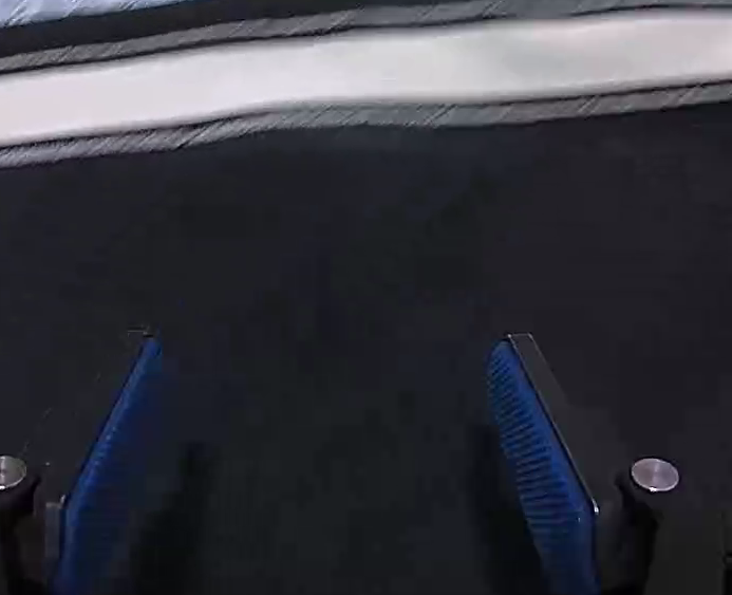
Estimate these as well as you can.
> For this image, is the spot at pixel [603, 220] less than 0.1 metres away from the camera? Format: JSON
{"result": false}
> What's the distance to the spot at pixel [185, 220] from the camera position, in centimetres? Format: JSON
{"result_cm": 18.8}
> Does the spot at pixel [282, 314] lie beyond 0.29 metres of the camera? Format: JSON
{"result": false}
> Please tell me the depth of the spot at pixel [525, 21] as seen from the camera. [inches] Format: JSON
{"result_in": 9.0}
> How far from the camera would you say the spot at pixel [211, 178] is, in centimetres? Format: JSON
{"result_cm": 19.7}
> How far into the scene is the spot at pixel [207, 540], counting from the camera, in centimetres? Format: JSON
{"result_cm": 13.9}
